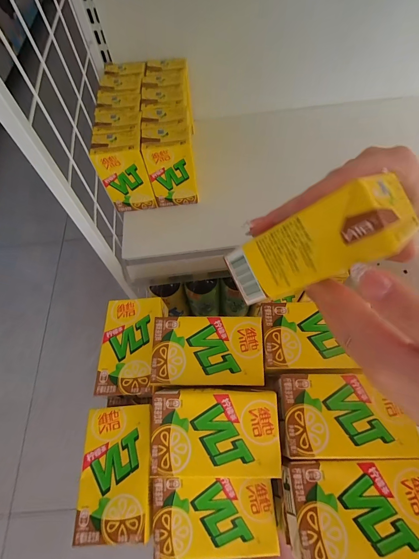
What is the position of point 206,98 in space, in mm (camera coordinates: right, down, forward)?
(-5, -352, 549)

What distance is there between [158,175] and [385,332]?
1.124 ft

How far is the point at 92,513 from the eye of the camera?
0.25 m

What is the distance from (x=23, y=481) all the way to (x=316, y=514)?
81.7 cm

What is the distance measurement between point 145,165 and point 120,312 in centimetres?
19.8

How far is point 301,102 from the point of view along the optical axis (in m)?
0.55

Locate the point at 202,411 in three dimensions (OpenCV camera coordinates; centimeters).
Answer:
(-0.6, 11.2, 23.9)

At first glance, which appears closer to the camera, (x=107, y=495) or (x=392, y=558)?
(x=392, y=558)

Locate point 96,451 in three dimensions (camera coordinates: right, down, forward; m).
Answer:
(-0.108, 0.164, 0.269)

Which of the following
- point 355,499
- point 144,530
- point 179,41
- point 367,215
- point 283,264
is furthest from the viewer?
point 179,41

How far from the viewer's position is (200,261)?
1.341ft

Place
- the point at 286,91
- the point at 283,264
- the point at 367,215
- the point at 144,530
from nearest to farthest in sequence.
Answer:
1. the point at 367,215
2. the point at 283,264
3. the point at 144,530
4. the point at 286,91

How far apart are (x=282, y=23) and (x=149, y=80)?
0.680 ft

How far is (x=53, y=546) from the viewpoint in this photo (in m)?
0.73

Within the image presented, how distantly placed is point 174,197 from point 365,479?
0.39 metres

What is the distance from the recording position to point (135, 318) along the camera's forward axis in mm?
325

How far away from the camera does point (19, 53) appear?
264 millimetres

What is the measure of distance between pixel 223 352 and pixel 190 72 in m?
0.50

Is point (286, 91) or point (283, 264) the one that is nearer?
point (283, 264)

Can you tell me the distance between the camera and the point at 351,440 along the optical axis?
0.23m

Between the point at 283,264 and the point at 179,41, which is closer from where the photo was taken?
the point at 283,264

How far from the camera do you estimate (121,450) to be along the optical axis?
10.55 inches

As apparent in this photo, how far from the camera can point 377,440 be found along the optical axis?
22.7cm
